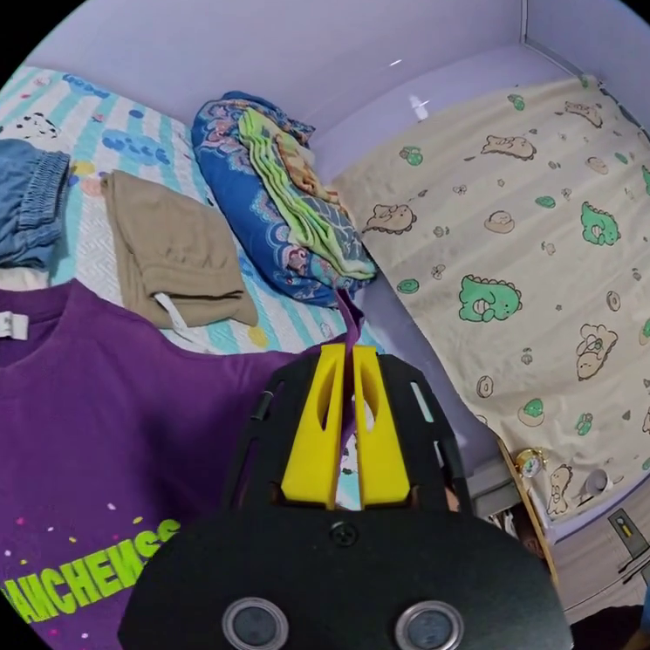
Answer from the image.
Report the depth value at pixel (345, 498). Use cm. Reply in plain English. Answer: Roughly 45.1 cm from the viewpoint.
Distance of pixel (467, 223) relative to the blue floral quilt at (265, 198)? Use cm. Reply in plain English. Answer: About 79.6 cm.
